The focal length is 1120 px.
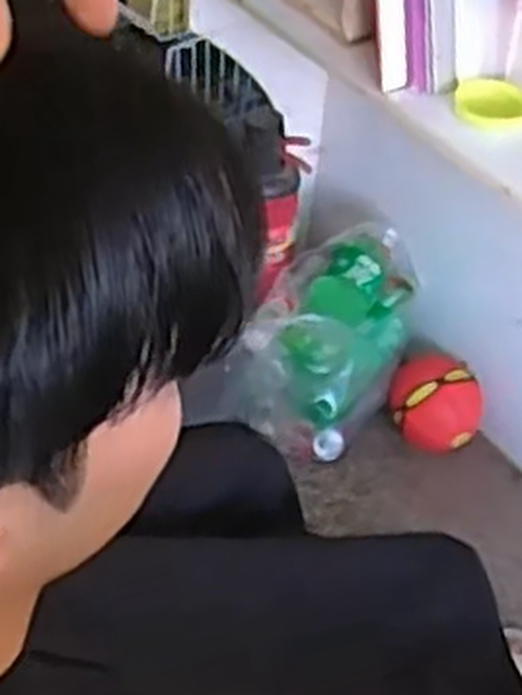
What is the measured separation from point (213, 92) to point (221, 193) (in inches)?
62.19

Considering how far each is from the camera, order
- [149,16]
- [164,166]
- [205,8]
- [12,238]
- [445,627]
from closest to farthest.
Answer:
1. [12,238]
2. [164,166]
3. [445,627]
4. [149,16]
5. [205,8]

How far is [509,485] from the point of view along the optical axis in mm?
1839

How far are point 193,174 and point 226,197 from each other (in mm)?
17

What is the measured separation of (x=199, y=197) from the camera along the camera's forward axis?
0.344 metres

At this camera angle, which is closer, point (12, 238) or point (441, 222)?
point (12, 238)

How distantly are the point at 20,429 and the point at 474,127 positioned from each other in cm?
104.1

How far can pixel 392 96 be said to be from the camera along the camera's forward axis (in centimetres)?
131.4

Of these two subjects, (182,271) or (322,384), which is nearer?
(182,271)

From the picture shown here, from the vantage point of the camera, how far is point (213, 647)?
839 mm

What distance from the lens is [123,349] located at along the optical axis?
13.26 inches

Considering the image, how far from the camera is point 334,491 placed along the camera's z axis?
6.013 feet

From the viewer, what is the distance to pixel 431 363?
1.856 meters

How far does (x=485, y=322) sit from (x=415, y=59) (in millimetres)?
645

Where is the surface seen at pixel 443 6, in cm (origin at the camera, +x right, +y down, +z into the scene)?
(21.4, -40.1, 129.3)

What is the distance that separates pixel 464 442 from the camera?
1.850 metres

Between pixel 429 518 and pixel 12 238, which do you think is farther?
pixel 429 518

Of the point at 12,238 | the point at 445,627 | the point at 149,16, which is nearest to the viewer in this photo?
the point at 12,238

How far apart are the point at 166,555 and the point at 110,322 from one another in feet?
1.725

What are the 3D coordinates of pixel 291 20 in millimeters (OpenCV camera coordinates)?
(39, -425, 1435)

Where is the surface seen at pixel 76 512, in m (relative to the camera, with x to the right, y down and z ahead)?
(-0.072, 0.065, 0.447)

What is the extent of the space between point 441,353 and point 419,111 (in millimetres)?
651

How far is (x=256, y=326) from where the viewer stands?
1.755 m
